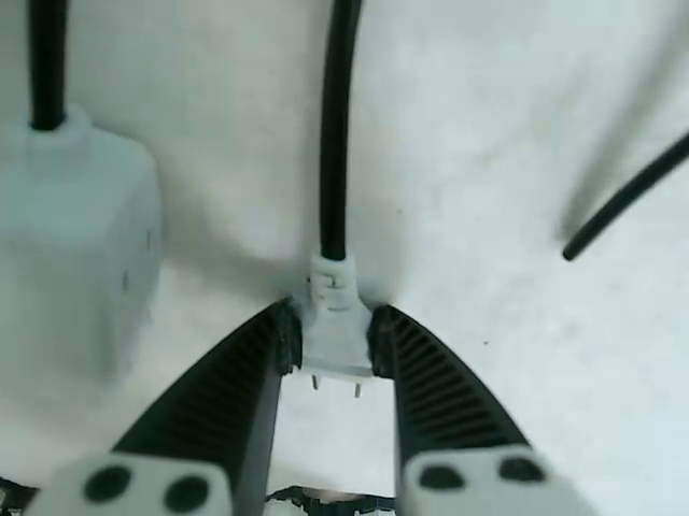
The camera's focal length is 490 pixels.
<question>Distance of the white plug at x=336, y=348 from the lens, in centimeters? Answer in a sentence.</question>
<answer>From the viewpoint of this photo, the white plug at x=336, y=348 is 12.5 cm away.</answer>
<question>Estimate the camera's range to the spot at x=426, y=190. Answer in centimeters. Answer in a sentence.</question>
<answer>The z-distance from the camera to the spot at x=426, y=190 is 9.5 cm.</answer>
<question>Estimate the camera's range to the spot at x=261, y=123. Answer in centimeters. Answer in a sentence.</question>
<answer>The spot at x=261, y=123 has a depth from the camera of 8.7 cm.</answer>
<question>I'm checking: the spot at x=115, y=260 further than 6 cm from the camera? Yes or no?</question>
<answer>yes</answer>
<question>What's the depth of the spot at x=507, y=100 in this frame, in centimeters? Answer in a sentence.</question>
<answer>Along the camera's viewing axis, the spot at x=507, y=100 is 8.0 cm out.</answer>
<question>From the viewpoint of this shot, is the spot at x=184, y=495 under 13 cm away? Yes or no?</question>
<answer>yes</answer>
